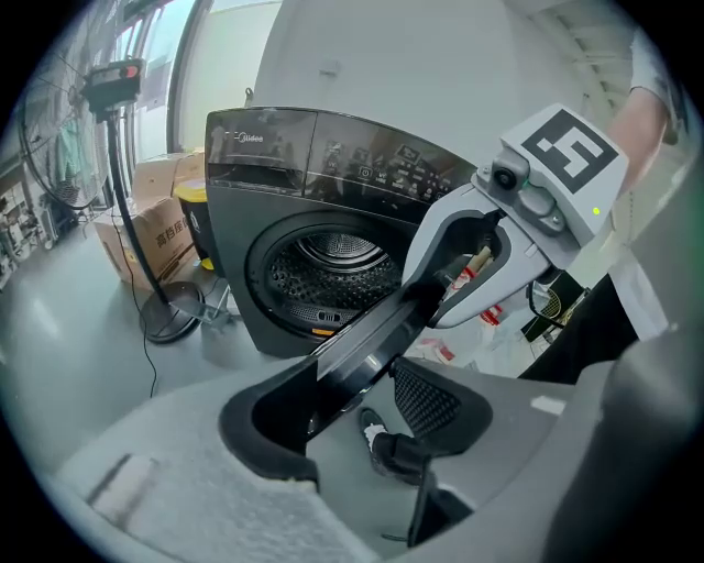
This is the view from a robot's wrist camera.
Guess how far the spot at pixel x=338, y=288 is from the lens.
approx. 52.1 centimeters

Is the spot at pixel x=470, y=157 nearer to the point the photo was taken from than the spot at pixel x=369, y=420? Reply YES or NO.
YES

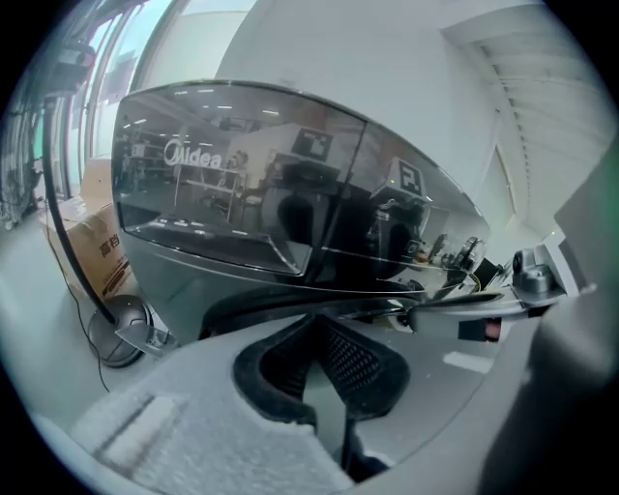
Guess how far the spot at pixel x=308, y=237 is from the lens.
approx. 10.8 centimeters

Is the spot at pixel x=242, y=116 nearer to the point the photo was taken from than the spot at pixel x=390, y=227? Reply YES or NO.
YES

